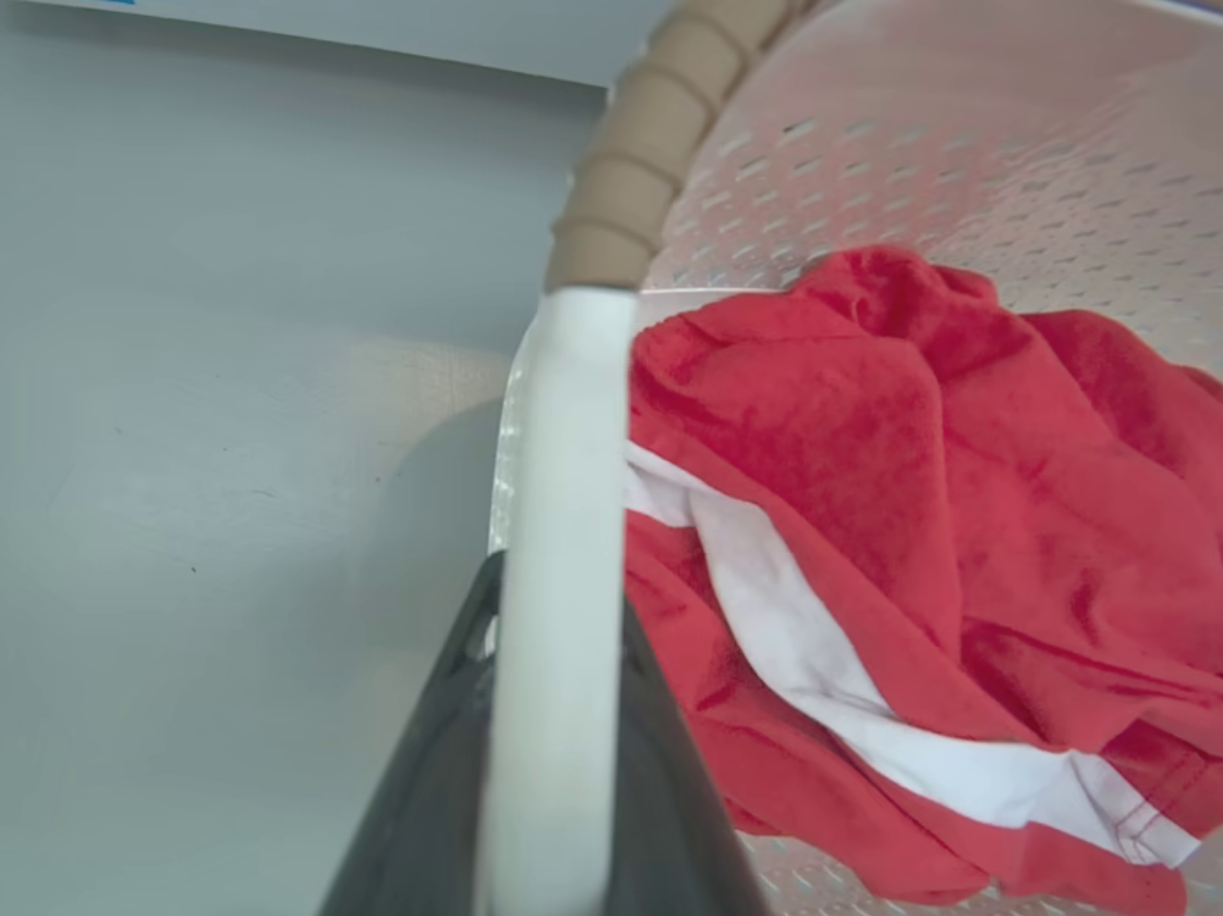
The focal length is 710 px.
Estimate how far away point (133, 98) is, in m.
0.181
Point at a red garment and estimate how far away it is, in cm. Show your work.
Location: (981, 470)
Edges: (951, 901), (996, 299)
Size in pixels = sqrt((996 - 951)**2 + (901 - 299)**2) = 604 px
Actual size ~ 15.0 cm
Depth = focal length * actual size / size in pixels = 710 * 15.0 / 604 = 17.6 cm
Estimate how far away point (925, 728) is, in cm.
16.2
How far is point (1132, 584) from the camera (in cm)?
15.7
